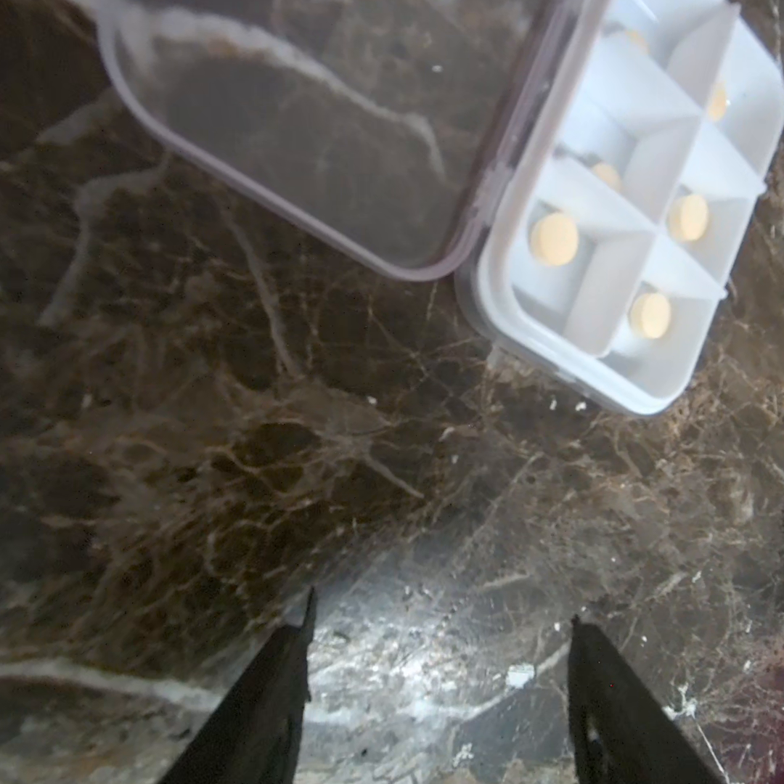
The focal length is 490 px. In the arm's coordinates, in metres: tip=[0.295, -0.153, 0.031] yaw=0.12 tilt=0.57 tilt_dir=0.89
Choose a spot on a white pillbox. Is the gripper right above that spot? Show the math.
White pillbox: pixel (634, 207)
Going straight down, the gripper lands at: (395, 601)
Offset right in the picture ≈ 0.046 m
Offset up in the picture ≈ 0.084 m
Picture right, in the arm's axes = (cos(yaw), sin(yaw)) = (cos(0.12), sin(0.12)) = (0.993, 0.120)
Picture up, in the arm's axes = (-sin(yaw), cos(yaw)) = (-0.120, 0.993)
Move = offset right × picture right + offset up × picture up = 0.046 × (0.993, 0.120) + 0.084 × (-0.120, 0.993) = (0.036, 0.089) m
Target = tip + move = (0.295, -0.153) + (0.036, 0.089) = (0.331, -0.064) m
Length of the move = √(0.036² + 0.089²) = 0.096 m
Lined up (within 0.02 m)? 0.096 ≥ 0.02, so no
